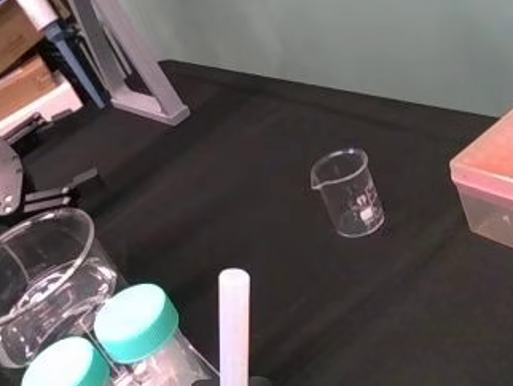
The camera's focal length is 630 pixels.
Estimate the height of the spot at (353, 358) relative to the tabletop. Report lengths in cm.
0.0

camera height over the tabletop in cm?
28.1

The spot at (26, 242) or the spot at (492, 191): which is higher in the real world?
spot at (26, 242)

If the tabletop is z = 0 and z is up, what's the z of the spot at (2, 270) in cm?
10.2

